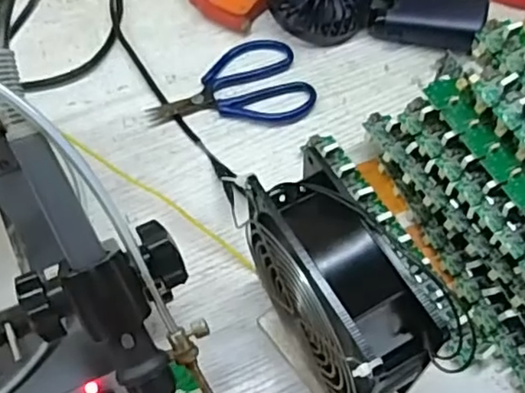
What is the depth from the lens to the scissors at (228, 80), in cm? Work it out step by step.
Edges: (150, 109), (310, 112)
Real size parallel to the image plane ≈ 12.8 cm
Size in pixels = √((310 - 150)² + (112 - 109)²) = 160 px
Focal length ≈ 600 px
Distance from the camera = focal length · real size / size in pixels = 600 · 12.8 / 160 = 48.0 cm
